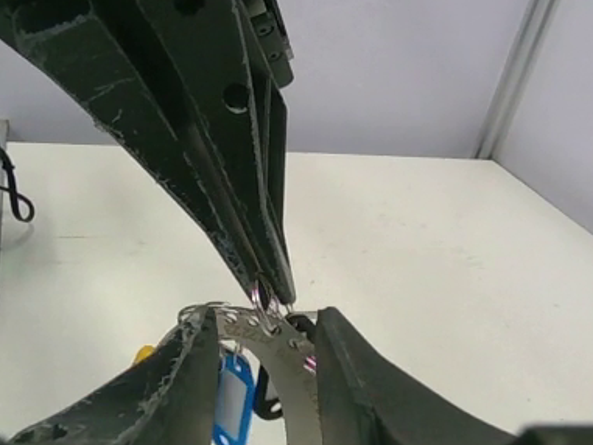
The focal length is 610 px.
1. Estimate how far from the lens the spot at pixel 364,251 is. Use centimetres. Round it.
64
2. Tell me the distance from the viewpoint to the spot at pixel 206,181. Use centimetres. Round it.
18
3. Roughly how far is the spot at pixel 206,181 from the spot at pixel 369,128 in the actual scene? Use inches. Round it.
30
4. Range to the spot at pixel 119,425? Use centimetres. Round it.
8
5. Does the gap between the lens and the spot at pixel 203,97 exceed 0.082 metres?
Yes.
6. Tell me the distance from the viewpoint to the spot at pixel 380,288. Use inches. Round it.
23
